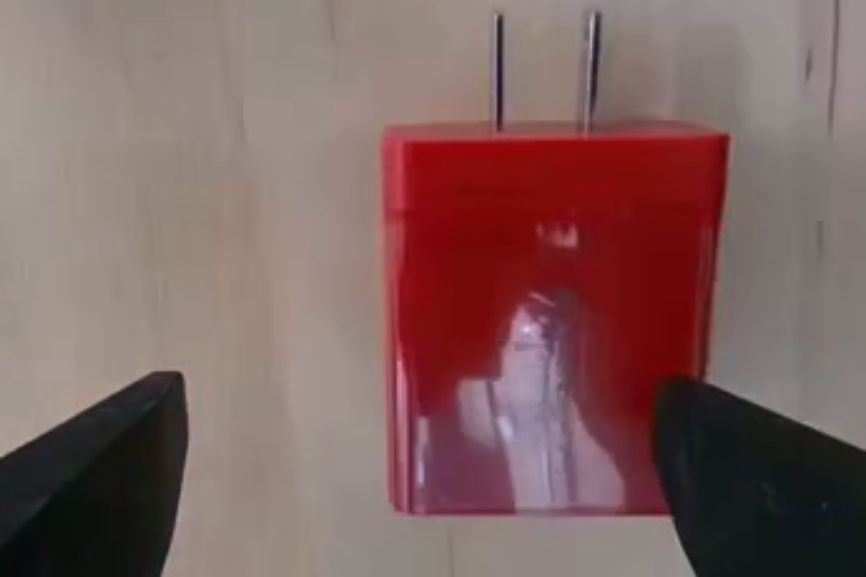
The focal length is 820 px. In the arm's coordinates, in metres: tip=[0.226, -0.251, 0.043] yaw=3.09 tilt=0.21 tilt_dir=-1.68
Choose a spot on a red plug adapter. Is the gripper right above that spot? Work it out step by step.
Red plug adapter: pixel (553, 309)
Going straight down, the gripper lands at: (409, 402)
Offset right in the picture ≈ 0.019 m
Offset up in the picture ≈ 0.014 m
Picture right, in the arm's axes = (cos(yaw), sin(yaw)) = (cos(3.09), sin(3.09)) = (-0.999, 0.052)
Picture up, in the arm's axes = (-sin(yaw), cos(yaw)) = (-0.052, -0.999)
Move = offset right * picture right + offset up * picture up = 0.019 * (-0.999, 0.052) + 0.014 * (-0.052, -0.999) = (-0.020, -0.013) m
Goal = tip + move = (0.226, -0.251) + (-0.020, -0.013) = (0.206, -0.264) m
Distance to move = sqrt((-0.020)^2 + (-0.013)^2) = 0.024 m
Lined up (within 0.02 m)? 0.024 >= 0.02, so no
